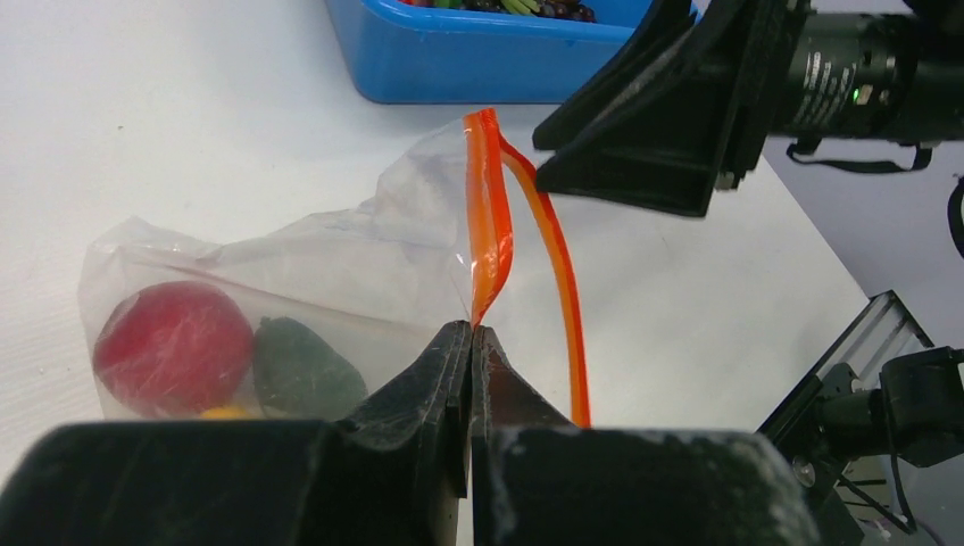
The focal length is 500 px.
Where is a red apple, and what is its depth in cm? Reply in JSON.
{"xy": [175, 341], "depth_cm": 27.7}
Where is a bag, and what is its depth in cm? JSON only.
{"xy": [229, 336], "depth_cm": 29.0}
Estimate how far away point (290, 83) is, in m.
0.43
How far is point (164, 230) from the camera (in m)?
0.34
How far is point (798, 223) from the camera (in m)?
0.68
